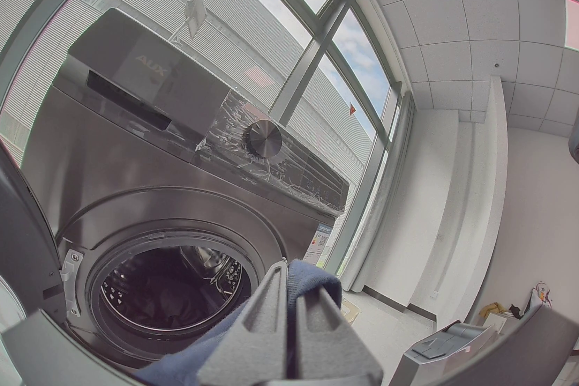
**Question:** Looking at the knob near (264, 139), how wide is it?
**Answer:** 0.063 m

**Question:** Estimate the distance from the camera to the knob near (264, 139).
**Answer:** 0.270 m

